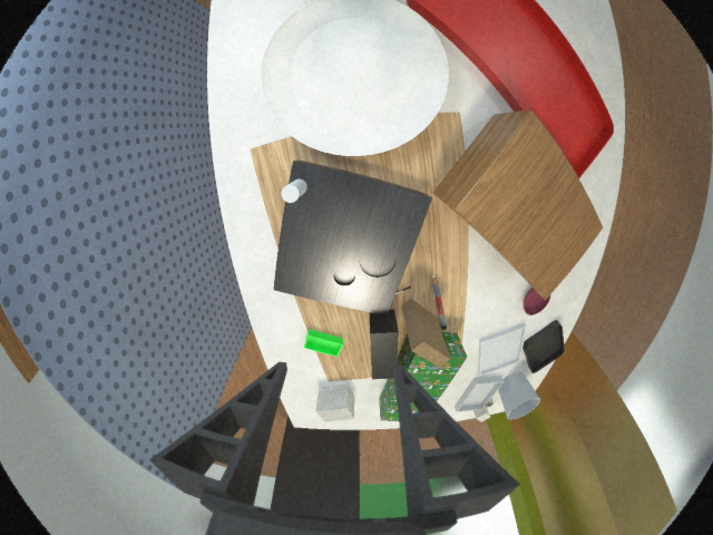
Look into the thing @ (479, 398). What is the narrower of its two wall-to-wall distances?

3.3 inches

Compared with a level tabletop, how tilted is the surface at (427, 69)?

26°

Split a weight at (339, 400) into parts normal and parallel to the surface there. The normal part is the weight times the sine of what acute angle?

0°

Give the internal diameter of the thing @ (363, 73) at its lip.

9.5 inches

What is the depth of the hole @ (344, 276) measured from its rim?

0.3 inches

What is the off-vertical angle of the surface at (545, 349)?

90°

